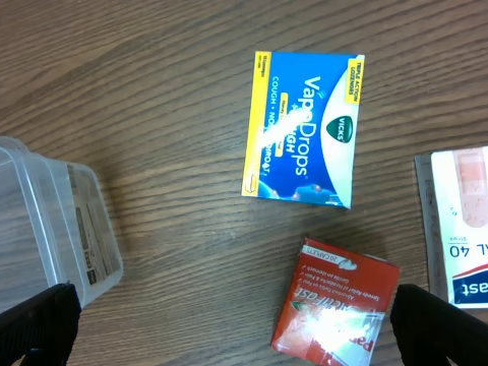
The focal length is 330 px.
**Question:** Compute the depth of the red box at (343, 285) in camera coordinates. Give it in meters. Answer in JSON.
**Answer:** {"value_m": 0.234}

**Question:** Distance between end-effector fingertips and the container at (11, 233) in meters? Answer in JSON.
**Answer:** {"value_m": 0.301}

**Question:** need to line the fingers up with the red box at (343, 285), which way, left or right? Answer in JSON.
**Answer:** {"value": "right"}

